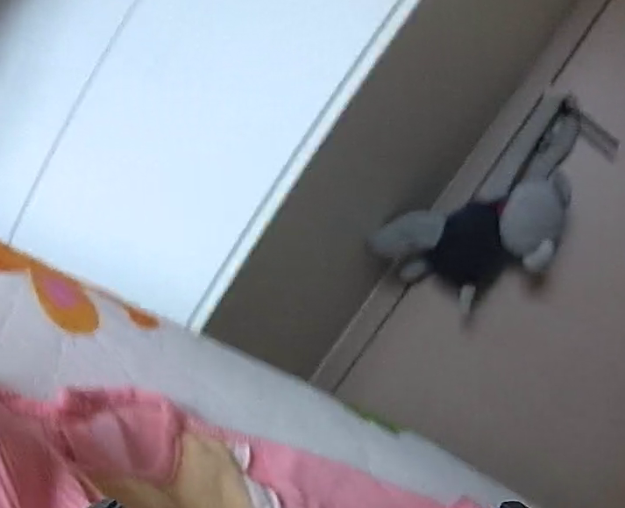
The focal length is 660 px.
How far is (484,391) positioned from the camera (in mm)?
1221

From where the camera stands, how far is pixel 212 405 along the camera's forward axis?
44.0cm

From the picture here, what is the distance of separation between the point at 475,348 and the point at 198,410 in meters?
0.905

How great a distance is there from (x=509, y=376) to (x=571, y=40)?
0.640 metres

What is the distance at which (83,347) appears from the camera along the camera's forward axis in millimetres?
412

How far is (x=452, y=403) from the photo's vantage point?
1241mm

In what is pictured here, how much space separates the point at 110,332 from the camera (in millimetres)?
449

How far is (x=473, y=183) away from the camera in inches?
40.94

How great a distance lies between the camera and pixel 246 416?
0.451 m

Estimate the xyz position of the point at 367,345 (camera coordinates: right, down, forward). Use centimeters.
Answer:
(8.9, 14.6, 104.8)

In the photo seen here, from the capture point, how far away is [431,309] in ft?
3.794

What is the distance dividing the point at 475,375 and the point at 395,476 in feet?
2.575

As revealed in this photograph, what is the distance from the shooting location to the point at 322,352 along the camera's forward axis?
3.196 feet

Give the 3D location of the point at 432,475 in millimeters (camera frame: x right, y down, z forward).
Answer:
(103, 186, 529)

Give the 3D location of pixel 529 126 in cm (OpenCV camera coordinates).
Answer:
(36.8, -22.6, 107.1)
